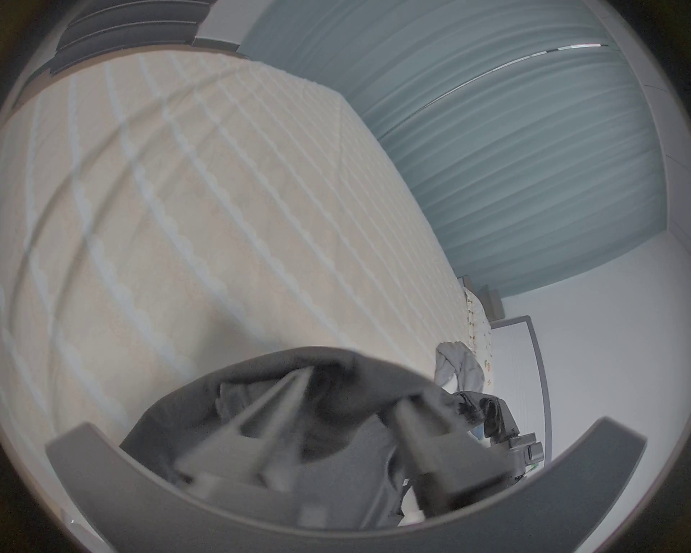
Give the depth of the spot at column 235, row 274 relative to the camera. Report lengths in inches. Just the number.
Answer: 7.3
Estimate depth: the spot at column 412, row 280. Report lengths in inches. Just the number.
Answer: 21.2
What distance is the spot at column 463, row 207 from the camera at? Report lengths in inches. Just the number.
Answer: 44.8
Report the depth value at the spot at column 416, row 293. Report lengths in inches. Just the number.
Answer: 21.0
